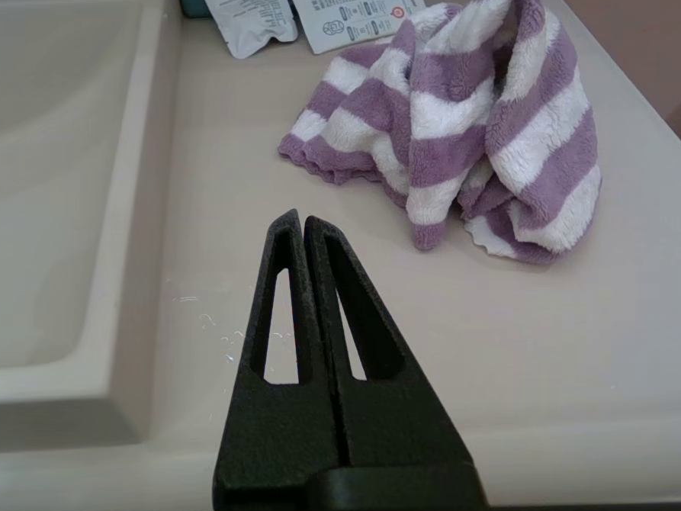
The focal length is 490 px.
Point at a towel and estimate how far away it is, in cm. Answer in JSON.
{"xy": [452, 118], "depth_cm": 26.6}
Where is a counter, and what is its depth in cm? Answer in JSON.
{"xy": [583, 331], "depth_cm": 26.6}
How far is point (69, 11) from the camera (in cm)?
38.3
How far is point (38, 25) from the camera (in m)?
0.39
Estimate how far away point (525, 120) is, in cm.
26.5
